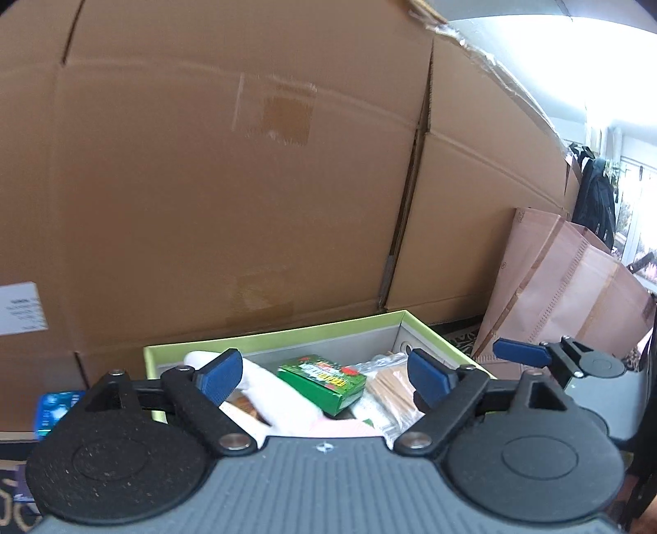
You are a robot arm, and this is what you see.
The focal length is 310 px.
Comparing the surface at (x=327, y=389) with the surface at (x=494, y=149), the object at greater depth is the surface at (x=494, y=149).
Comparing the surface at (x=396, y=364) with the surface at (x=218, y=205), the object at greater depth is the surface at (x=396, y=364).
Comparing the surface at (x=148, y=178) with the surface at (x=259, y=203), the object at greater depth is the surface at (x=259, y=203).
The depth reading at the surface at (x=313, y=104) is 21.9 cm.
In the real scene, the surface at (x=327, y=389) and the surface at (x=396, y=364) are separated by 10.9 cm, point to point.
